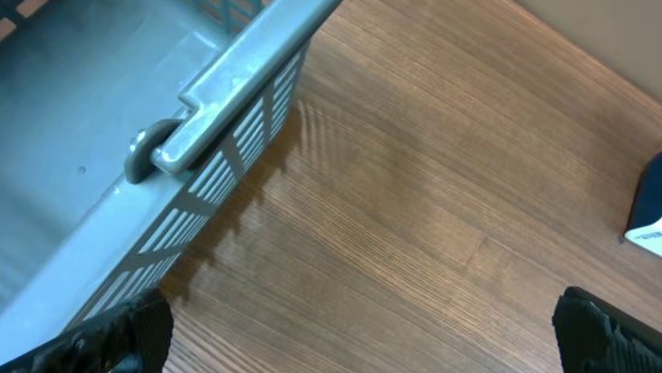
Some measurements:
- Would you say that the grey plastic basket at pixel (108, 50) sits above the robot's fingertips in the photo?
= yes
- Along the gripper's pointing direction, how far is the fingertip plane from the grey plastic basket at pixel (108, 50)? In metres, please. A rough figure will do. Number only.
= 0.30
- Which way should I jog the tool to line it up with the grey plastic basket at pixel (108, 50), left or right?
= left
